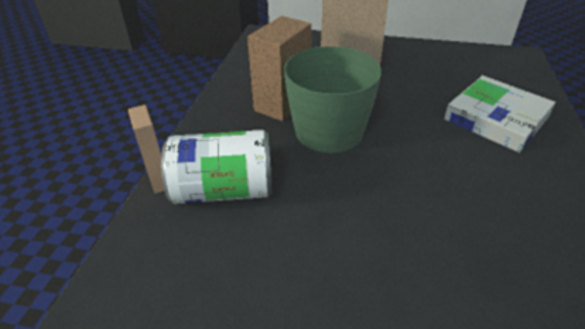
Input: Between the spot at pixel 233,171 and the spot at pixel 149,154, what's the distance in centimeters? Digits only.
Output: 10
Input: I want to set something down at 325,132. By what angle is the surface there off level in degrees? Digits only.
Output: 81
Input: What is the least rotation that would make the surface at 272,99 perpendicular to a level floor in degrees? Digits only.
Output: 0
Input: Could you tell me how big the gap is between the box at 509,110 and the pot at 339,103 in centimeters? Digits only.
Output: 11
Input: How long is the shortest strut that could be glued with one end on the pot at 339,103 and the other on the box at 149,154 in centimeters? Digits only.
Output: 16
